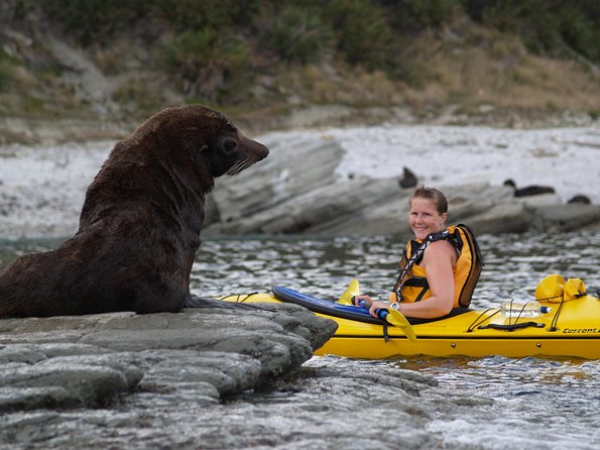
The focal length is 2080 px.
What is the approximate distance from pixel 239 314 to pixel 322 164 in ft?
91.7

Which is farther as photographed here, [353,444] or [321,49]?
[321,49]

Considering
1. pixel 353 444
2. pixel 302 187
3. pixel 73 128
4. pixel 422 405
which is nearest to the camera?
pixel 353 444

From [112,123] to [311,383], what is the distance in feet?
130

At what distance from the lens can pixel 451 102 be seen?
56.2m

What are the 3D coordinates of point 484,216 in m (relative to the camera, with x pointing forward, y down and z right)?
(35.19, -0.15, 3.12)

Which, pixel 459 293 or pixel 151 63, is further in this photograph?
pixel 151 63

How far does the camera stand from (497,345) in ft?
47.8

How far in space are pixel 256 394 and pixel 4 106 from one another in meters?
38.2

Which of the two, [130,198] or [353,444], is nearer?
[353,444]

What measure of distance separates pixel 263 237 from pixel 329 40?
25.5 meters

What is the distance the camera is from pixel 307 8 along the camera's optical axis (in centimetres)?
6134

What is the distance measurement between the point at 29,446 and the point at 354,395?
262cm

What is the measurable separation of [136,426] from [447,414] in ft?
6.95

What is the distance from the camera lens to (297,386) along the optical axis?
10.7 meters

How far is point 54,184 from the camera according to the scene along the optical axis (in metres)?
39.2

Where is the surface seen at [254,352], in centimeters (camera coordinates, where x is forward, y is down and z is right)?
(1023, 63, -22)

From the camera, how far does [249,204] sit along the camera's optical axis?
37.4 m

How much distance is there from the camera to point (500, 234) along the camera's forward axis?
3457cm

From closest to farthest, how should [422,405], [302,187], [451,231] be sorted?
[422,405] → [451,231] → [302,187]

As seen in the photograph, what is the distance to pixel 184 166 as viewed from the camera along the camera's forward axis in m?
12.4

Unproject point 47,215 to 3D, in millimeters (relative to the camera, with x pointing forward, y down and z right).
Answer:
(36712, -169, -4452)

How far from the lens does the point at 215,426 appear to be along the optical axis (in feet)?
28.0
